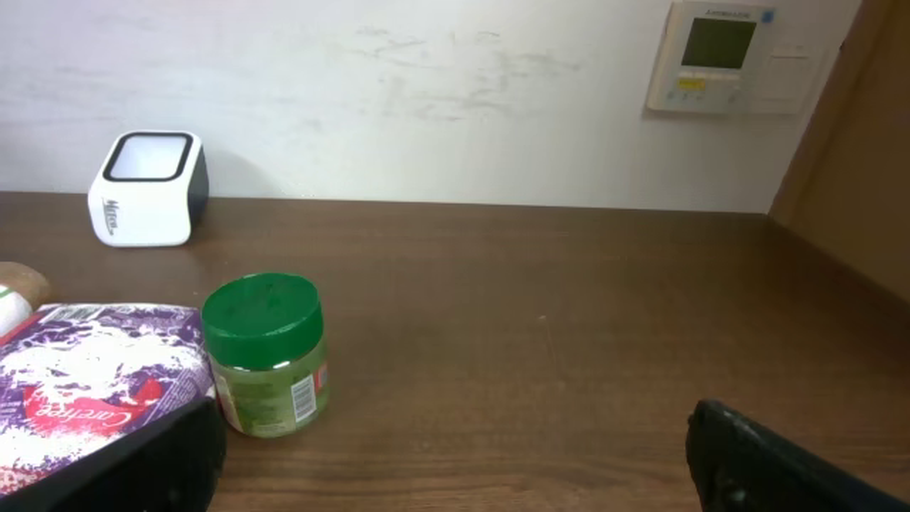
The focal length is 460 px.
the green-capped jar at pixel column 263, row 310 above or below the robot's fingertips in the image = Above
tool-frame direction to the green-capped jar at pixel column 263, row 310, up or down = Down
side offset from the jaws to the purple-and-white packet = Left by 19 centimeters
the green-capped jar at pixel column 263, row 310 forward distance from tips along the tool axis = 16 centimeters
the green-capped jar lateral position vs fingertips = Left by 11 centimeters
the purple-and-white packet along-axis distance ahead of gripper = 13 centimeters
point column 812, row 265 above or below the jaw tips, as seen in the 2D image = Above
